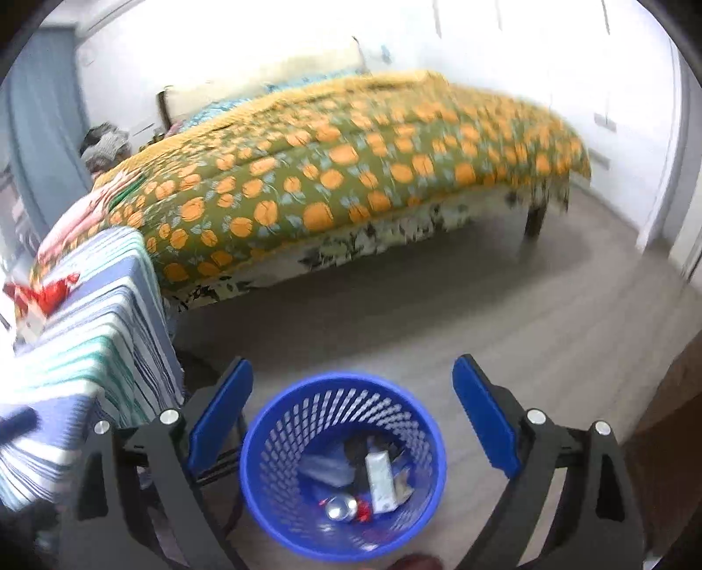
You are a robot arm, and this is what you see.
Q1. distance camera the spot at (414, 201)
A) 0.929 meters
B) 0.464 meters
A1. B) 0.464 meters

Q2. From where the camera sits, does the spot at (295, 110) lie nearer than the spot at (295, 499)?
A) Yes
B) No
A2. B) No

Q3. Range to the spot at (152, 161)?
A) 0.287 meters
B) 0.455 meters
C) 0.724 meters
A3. C) 0.724 meters

